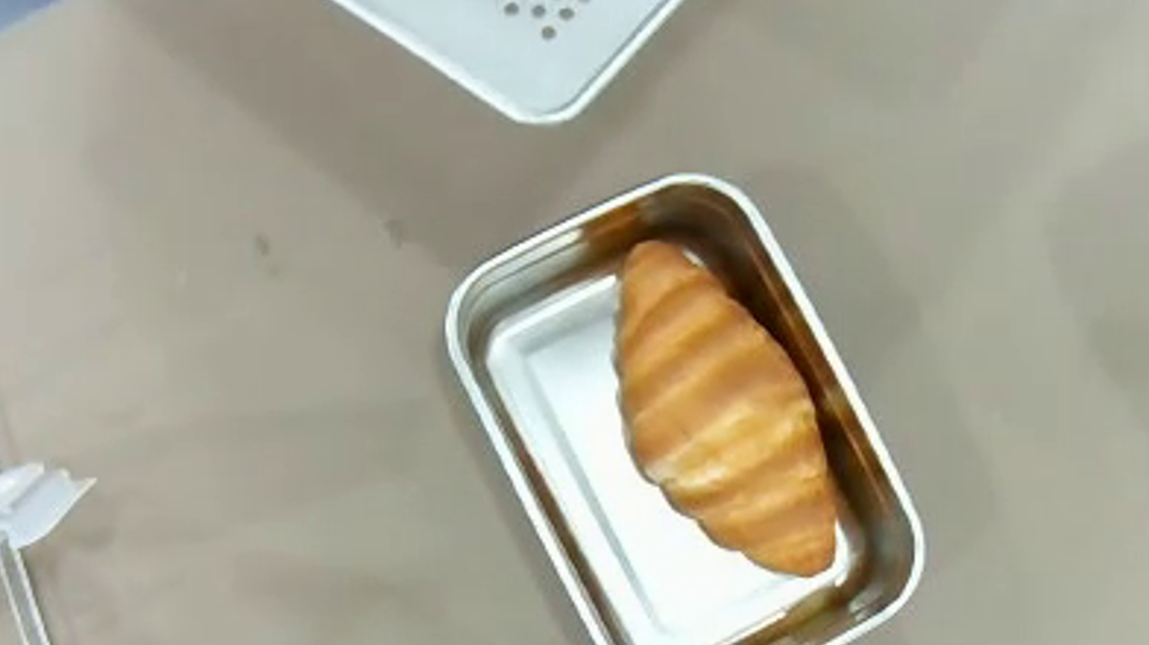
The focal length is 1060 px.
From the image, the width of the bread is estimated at 70 millimetres.
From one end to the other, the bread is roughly 121 millimetres.
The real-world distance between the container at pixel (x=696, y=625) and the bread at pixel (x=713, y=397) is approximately 97 millimetres.
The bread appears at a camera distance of 390 millimetres.
